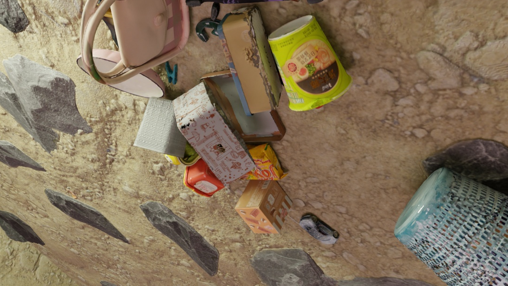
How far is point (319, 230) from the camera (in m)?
1.033
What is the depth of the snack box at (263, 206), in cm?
102.1
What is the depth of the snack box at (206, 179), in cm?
105.0
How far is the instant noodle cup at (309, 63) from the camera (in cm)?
68.4
